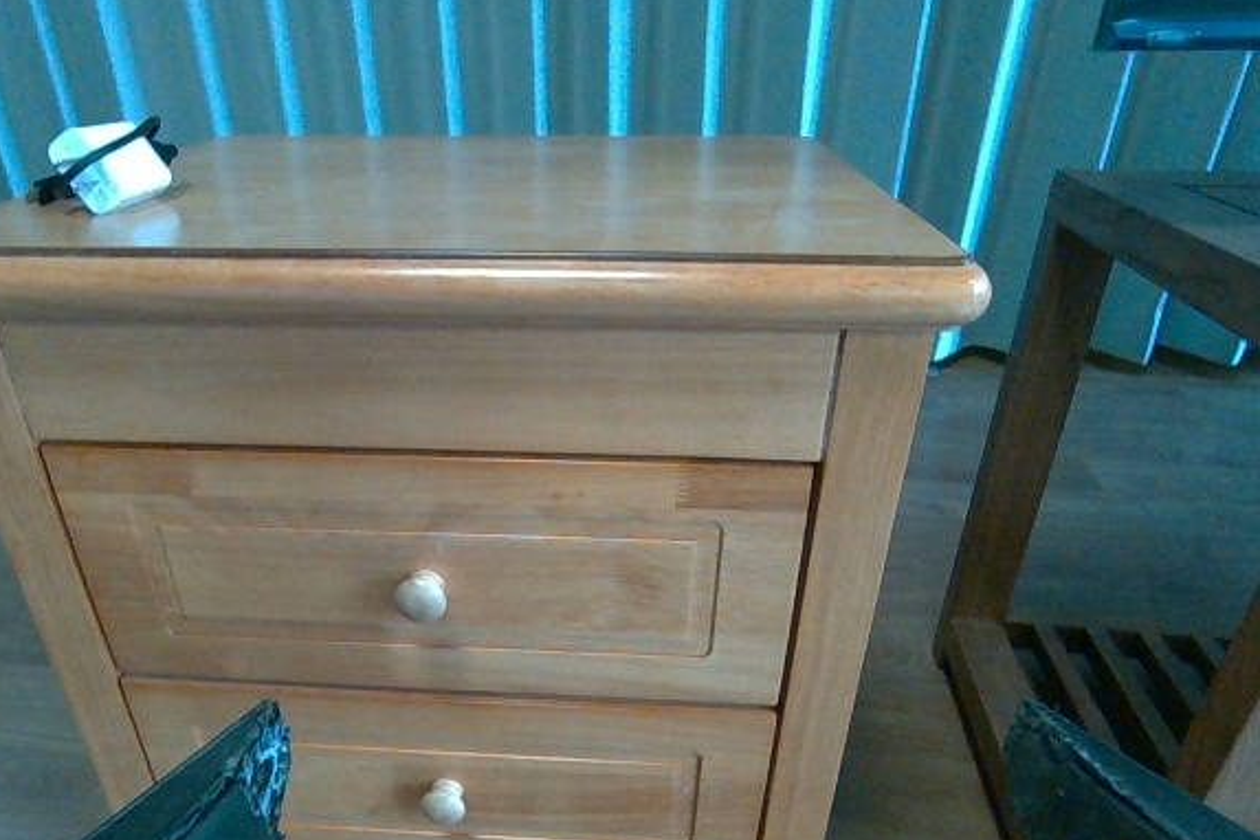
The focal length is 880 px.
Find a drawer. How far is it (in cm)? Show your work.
Position in the image: (236, 564)
Edges: (81, 565), (795, 585)
Span in pixels = √((795 - 81)² + (585 - 565)²) = 714 px
Actual span ≈ 36.3 cm
Distance = focal length · actual span / span in pixels = 880 · 36.3 / 714 = 44.7 cm
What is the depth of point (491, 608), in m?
0.446
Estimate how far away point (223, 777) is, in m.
0.083
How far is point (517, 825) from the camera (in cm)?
53.3
